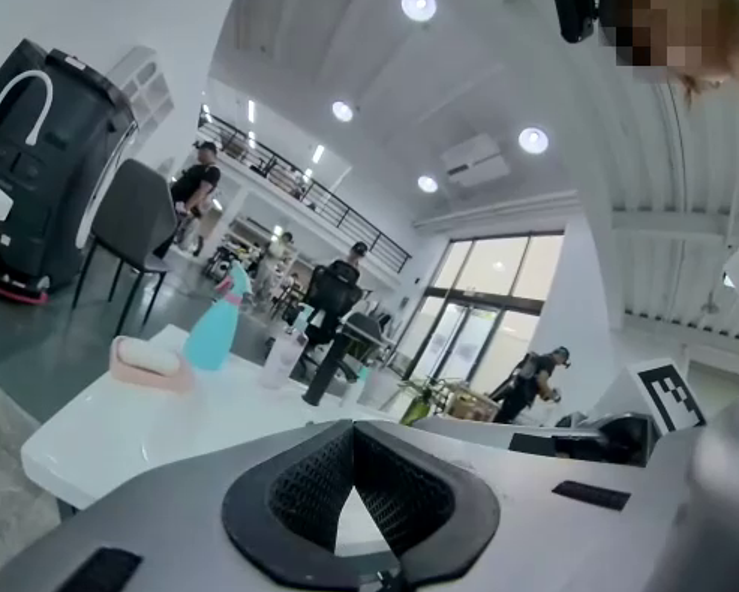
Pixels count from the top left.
depth to the spray bottle at <218, 330> ... 0.35 metres.
point <212, 352>–point <397, 233> distance ... 7.16 metres.
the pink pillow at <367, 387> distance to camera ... Not found.
